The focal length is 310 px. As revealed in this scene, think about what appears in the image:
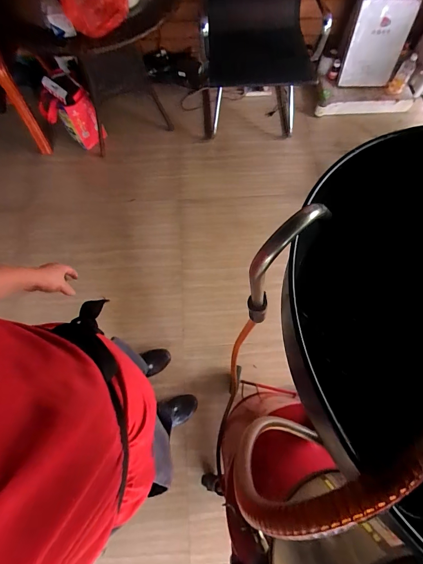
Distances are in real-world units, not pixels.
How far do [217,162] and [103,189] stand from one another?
67.0 cm

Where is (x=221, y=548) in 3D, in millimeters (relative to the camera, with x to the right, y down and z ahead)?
(41, 1040, 1265)

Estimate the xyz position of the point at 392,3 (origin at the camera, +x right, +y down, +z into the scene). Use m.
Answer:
(1.009, -1.554, 1.600)

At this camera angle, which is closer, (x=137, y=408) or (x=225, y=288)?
(x=137, y=408)

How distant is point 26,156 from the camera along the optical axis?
1703 mm

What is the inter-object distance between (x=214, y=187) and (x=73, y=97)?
0.801 metres

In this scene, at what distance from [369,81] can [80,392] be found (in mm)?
2432

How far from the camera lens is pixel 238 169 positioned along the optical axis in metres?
1.746

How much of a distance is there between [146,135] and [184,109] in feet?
0.906

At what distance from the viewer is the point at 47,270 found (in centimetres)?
66.9

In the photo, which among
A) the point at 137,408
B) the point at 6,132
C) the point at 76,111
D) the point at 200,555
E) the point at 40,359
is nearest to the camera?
the point at 40,359

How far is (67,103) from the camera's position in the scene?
141.6 cm

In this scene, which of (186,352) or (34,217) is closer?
(186,352)

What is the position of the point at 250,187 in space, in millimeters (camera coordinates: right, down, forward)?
(220, -542, 1712)

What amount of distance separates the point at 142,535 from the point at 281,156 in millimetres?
1964

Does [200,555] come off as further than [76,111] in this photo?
No

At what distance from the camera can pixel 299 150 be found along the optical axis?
5.969 feet

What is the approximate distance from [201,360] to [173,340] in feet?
0.530

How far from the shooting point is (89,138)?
64.09 inches

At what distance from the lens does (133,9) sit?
1.023 metres

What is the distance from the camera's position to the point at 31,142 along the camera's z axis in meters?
1.678

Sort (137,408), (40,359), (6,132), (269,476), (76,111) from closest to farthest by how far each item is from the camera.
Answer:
(40,359), (137,408), (269,476), (76,111), (6,132)

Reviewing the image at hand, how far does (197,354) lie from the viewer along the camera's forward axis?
1458 mm
